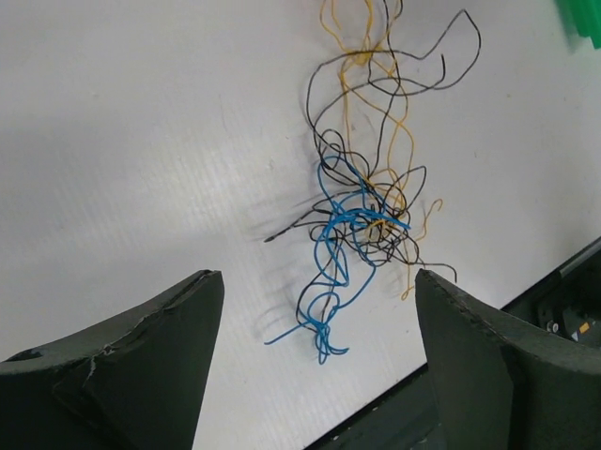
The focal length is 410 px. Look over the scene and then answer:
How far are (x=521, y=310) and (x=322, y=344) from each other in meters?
0.249

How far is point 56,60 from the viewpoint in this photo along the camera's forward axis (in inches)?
9.42

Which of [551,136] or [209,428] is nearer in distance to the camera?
[209,428]

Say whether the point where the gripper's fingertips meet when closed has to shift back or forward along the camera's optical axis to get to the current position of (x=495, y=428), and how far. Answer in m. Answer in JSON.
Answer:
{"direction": "back", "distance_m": 0.070}

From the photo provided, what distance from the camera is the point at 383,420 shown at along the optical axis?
0.363 meters

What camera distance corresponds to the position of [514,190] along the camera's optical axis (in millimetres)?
410

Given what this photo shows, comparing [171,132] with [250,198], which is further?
[250,198]

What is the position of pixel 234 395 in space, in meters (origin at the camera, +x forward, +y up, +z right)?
(0.301, -0.126, -0.049)

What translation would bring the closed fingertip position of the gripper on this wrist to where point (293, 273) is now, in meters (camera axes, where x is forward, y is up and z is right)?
(0.164, -0.017, -0.012)

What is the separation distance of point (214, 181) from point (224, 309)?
3.58 inches

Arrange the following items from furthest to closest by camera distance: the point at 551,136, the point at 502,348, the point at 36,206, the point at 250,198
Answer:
1. the point at 551,136
2. the point at 250,198
3. the point at 36,206
4. the point at 502,348

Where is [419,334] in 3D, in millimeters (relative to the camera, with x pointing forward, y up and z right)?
(372, -102, 111)

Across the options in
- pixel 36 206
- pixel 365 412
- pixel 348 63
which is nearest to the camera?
pixel 36 206

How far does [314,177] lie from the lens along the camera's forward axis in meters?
0.313

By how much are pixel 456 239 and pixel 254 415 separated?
238 millimetres

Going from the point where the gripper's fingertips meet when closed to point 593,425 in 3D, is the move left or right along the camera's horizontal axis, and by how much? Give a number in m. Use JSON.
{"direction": "right", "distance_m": 0.033}

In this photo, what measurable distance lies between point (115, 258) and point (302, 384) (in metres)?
0.171

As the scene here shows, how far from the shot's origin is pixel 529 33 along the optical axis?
40.1 centimetres

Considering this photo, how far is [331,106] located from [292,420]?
25.0 cm

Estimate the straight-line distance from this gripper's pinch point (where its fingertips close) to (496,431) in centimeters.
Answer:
8.1

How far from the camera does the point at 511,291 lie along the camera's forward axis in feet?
1.386

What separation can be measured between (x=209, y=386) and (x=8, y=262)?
14.8 cm

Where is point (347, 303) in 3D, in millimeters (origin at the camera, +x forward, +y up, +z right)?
(335, -65, 39)

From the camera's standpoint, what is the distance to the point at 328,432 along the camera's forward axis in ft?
1.119

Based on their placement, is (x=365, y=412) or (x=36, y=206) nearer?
(x=36, y=206)

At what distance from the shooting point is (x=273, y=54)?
29.2cm

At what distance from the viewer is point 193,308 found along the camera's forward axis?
4.66 inches
